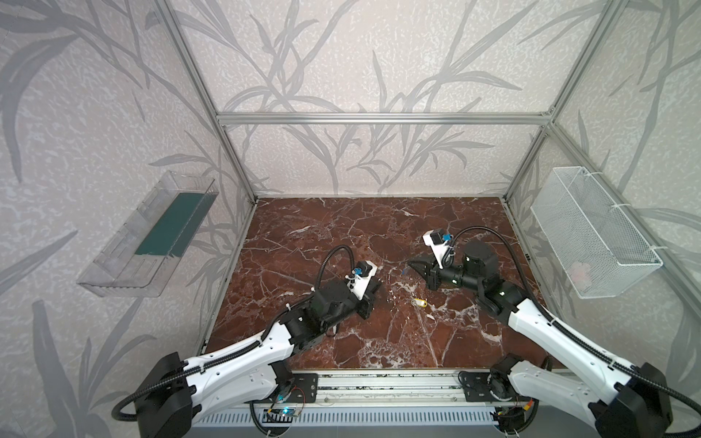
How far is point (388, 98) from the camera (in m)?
0.935
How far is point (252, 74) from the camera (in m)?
0.863
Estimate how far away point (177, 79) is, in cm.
79.7
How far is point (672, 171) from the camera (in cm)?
61.1
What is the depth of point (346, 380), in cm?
77.4
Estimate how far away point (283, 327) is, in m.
0.556
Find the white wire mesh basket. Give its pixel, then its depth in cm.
(607, 262), 62.1 cm
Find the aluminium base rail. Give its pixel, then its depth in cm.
(432, 386), 77.0 cm
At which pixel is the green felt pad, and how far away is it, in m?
(175, 228), 0.645 m
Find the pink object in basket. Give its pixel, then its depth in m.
(579, 271), 0.758 m
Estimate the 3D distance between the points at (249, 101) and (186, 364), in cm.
82.0
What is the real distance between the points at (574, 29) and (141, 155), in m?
1.235
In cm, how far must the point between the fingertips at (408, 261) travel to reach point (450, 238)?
15.5
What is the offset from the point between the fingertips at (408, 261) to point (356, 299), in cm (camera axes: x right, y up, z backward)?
-14.1, -7.9, 8.2
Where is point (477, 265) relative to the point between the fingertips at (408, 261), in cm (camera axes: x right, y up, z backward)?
12.6, 1.7, 16.0
